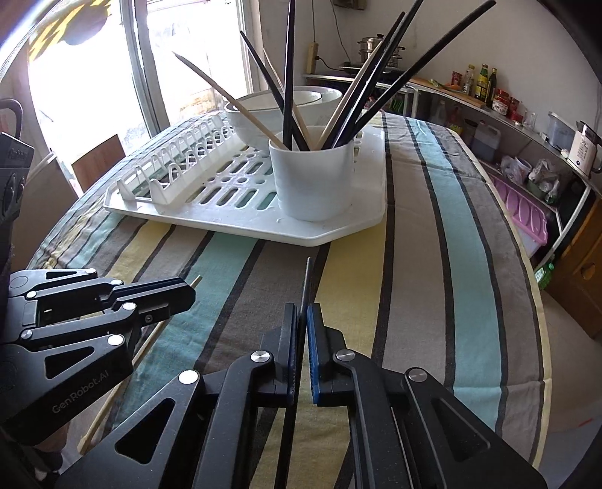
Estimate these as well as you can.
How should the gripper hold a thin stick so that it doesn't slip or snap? Close the jaws gently but firmly around the stick and avoid bending it sideways.
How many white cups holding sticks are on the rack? There is one white cup holding sticks.
Camera distance of the striped tablecloth at (421, 271) in millimeters? Looks like 163 millimetres.
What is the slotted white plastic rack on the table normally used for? Draining and drying dishes
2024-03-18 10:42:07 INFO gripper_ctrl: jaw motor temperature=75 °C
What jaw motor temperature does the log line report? The log line reports a jaw motor temperature of 75 °C.
In the actual world, the striped tablecloth at (421, 271) is how far from the black chopstick at (306, 286) in millimeters? Around 95 millimetres, point to point.
Give the 3D distance separating the spot at pixel (167, 230) and the spot at pixel (441, 311). Answer in millimeters. 257 millimetres or so.
